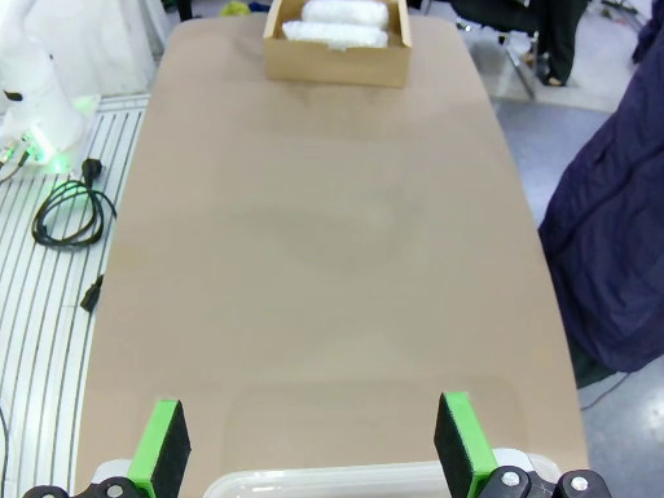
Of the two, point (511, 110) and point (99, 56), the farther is point (511, 110).
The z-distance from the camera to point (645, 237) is 53.5 cm.
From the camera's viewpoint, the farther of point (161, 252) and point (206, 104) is point (206, 104).
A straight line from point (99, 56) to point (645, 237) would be 209.1 cm long.
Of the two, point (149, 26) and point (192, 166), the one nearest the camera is point (192, 166).
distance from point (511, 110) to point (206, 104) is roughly 188.4 cm
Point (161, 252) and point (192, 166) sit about 15.5 cm from each other.
